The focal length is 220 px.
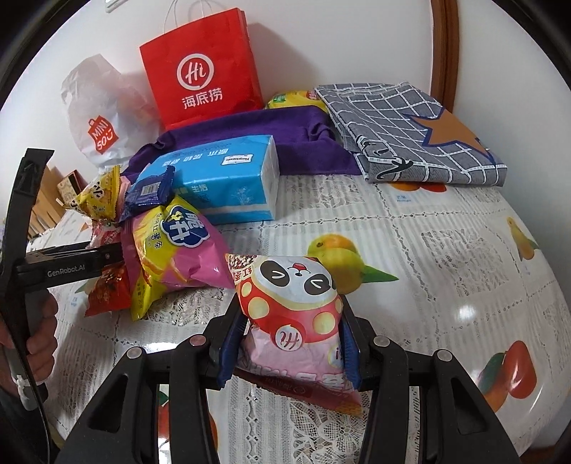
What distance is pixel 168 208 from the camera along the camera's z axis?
0.477 ft

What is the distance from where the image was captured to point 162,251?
0.130m

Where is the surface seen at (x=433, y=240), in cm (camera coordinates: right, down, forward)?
(13.0, -0.2, 17.0)

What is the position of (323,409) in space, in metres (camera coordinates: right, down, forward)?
(0.019, 0.095, 0.098)

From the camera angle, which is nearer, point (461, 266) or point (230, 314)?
point (230, 314)

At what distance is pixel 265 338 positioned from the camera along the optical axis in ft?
0.262

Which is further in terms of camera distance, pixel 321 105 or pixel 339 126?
pixel 321 105

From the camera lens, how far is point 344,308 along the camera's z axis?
3.96 inches

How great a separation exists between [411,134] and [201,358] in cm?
37.8

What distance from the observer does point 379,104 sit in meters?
0.354

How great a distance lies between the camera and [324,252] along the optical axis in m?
0.175

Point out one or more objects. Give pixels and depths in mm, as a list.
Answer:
- fruit-print tablecloth [446, 250]: 160 mm
- panda packet [291, 296]: 88 mm

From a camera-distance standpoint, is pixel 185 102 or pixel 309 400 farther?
pixel 185 102

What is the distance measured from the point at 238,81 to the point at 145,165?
239 mm

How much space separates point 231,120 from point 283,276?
41.0 centimetres

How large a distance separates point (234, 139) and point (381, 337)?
0.222m

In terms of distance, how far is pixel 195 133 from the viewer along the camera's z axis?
39.8 cm

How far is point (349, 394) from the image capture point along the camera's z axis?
0.271 feet
